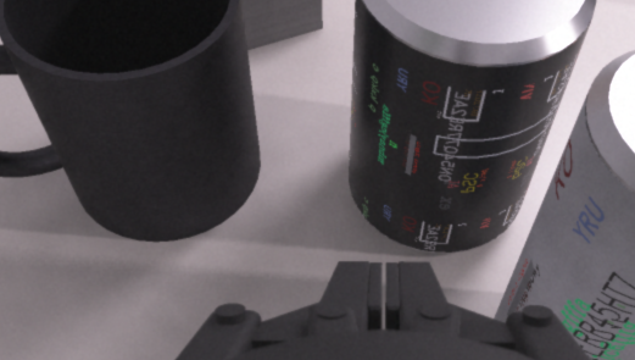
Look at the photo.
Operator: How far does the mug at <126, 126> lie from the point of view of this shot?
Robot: 0.240 meters
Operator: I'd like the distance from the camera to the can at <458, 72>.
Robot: 0.207 meters
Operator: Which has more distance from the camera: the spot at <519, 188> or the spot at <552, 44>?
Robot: The spot at <519, 188>
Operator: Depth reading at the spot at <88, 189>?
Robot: 0.277 meters
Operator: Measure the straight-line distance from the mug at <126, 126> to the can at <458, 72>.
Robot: 0.106 meters
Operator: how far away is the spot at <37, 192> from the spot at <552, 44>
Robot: 0.213 meters
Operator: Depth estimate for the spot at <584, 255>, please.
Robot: 0.172 meters
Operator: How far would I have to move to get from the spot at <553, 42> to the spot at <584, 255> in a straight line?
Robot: 0.066 meters
